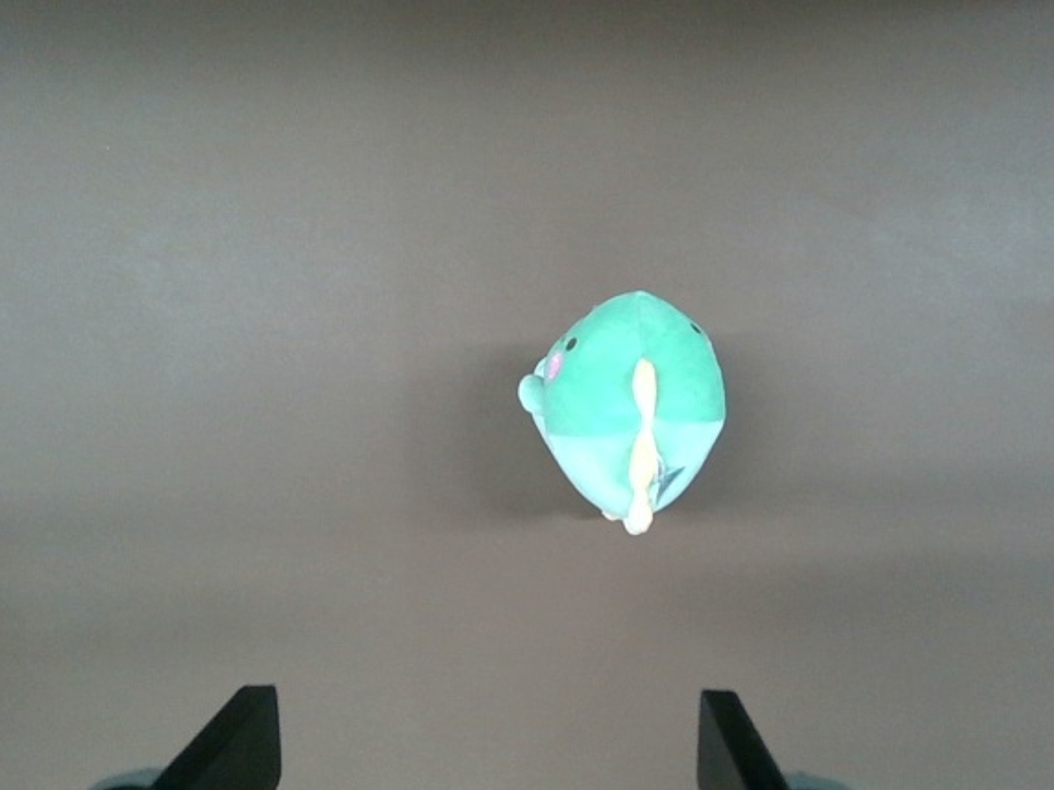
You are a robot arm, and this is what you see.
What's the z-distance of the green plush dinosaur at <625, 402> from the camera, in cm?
37 cm.

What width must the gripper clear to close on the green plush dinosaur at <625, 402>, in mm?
103 mm.

